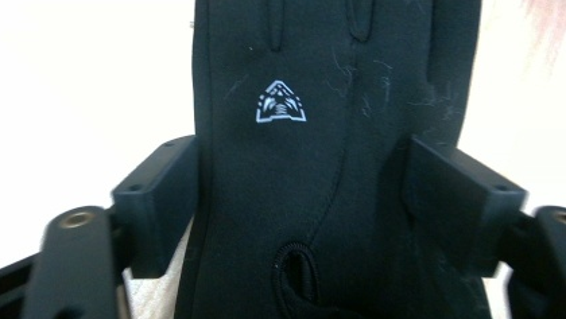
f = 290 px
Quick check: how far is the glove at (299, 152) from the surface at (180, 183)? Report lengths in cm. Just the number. 4.0
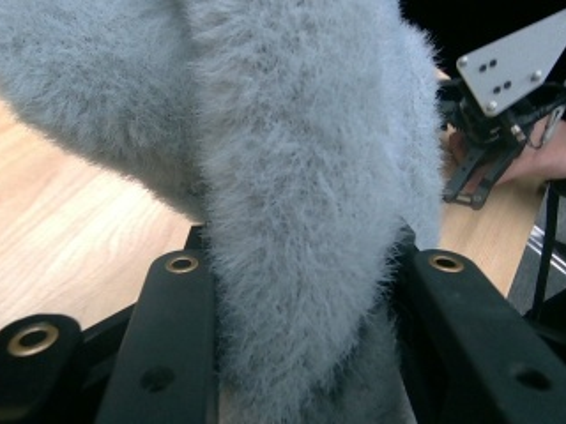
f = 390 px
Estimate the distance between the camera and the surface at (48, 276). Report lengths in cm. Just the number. 25.3
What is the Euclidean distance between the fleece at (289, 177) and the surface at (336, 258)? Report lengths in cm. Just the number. 1.8
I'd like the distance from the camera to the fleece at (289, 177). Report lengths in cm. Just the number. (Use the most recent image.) 7.4
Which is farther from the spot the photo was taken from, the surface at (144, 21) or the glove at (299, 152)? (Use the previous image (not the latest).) surface at (144, 21)
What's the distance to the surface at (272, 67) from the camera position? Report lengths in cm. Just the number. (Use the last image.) 7.3
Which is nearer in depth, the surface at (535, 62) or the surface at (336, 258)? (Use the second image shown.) surface at (336, 258)
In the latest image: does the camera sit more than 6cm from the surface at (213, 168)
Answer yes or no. yes
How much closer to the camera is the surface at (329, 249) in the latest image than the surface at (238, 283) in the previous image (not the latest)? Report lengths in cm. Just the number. 2.3
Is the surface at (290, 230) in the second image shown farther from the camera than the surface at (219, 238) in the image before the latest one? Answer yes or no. no
